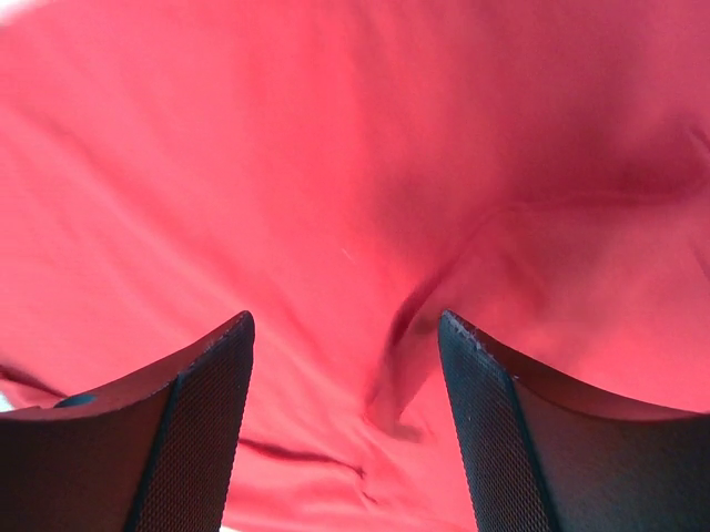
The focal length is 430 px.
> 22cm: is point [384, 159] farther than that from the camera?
No
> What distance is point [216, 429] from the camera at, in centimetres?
The estimated depth of point [216, 429] from the camera is 10.8cm.
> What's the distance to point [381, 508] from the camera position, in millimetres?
Point [381, 508] sits 258mm from the camera.
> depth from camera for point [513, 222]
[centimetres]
From the lens, point [513, 222] is about 14.8cm away.
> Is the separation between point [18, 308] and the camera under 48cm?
Yes
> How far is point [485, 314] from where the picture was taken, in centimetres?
Looking through the camera, point [485, 314] is about 16.9cm away.
